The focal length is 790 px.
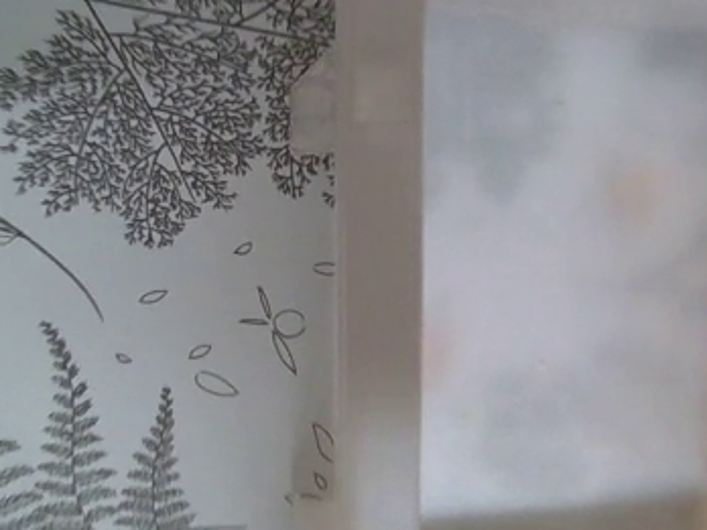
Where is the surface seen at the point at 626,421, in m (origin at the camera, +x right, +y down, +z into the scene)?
(0.070, 0.040, 0.195)

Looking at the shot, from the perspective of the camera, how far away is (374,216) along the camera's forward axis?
0.331 ft

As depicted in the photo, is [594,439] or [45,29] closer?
[45,29]

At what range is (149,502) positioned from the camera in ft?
0.58

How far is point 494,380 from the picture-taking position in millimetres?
188

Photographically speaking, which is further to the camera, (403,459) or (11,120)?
(11,120)

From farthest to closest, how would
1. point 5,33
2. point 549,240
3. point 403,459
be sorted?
1. point 549,240
2. point 5,33
3. point 403,459

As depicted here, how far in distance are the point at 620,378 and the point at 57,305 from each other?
132 millimetres

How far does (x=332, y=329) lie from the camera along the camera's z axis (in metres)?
0.18

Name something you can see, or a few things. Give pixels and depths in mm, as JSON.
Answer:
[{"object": "white bin", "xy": [372, 315], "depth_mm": 102}, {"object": "fern-printed table", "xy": [27, 214], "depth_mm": 167}]

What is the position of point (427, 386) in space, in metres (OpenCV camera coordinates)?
(0.018, 0.029, 0.186)

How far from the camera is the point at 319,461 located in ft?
0.60

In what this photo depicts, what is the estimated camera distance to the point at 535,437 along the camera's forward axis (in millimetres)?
191

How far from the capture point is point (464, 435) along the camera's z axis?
0.617ft

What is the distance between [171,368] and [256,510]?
39 millimetres

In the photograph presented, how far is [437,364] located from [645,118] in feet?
0.25

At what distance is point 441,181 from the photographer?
180 mm
